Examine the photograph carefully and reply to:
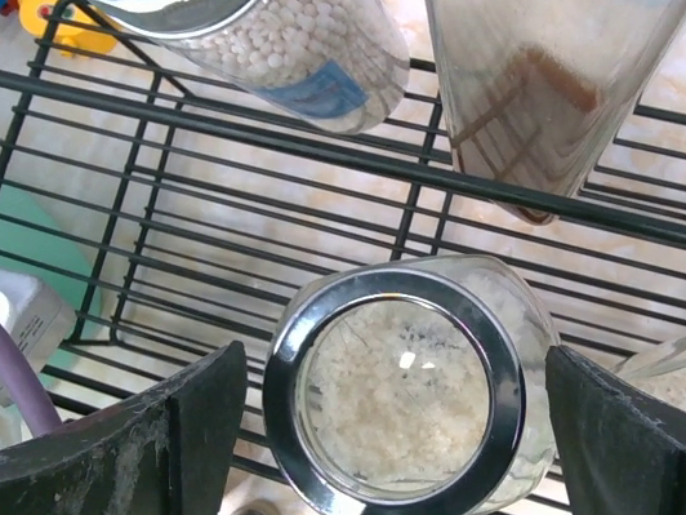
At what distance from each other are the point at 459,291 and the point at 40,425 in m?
0.143

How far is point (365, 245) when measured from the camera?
399 millimetres

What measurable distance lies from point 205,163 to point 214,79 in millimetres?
64

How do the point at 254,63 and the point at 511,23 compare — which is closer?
the point at 511,23

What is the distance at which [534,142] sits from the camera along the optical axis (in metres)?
0.161

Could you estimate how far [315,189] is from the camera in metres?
0.416

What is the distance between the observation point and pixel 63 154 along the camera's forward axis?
475mm

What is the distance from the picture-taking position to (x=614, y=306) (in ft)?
1.154

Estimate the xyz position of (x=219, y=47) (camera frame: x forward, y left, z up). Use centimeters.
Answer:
(14.8, 3.1, 5.3)

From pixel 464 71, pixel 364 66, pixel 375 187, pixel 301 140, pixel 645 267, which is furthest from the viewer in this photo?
pixel 375 187

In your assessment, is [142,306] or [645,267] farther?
[142,306]

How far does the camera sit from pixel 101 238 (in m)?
0.453

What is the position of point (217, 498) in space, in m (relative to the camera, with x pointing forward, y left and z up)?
(0.128, 0.028, -0.055)

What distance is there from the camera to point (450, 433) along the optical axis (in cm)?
13.7

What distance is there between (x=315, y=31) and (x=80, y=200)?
0.362 metres

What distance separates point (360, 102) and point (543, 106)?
9.4 centimetres

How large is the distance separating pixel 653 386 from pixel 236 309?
1.013 ft

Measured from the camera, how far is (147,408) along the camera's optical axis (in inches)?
3.92

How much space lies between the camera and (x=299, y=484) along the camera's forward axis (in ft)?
0.467

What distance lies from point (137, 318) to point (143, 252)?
50 millimetres

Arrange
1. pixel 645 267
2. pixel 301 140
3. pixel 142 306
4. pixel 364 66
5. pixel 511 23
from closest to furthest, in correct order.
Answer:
pixel 511 23 → pixel 301 140 → pixel 364 66 → pixel 645 267 → pixel 142 306

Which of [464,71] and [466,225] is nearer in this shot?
[464,71]

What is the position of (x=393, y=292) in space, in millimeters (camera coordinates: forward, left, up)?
(141, -13, -9)
